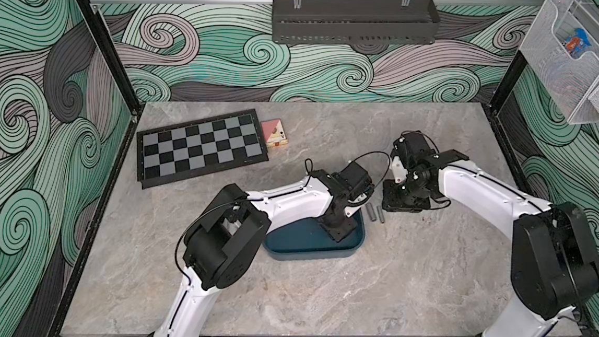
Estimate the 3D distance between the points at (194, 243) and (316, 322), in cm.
40.4
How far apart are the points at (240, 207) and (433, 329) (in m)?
0.54
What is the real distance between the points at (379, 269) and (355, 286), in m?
0.07
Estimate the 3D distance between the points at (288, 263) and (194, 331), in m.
0.32
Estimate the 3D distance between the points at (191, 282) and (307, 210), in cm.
21.7
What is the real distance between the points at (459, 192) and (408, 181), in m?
0.16
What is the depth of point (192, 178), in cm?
105.2
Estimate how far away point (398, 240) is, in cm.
94.0
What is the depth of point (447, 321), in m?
0.82
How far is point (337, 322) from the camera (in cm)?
81.9
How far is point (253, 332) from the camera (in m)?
0.81
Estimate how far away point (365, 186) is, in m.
0.81
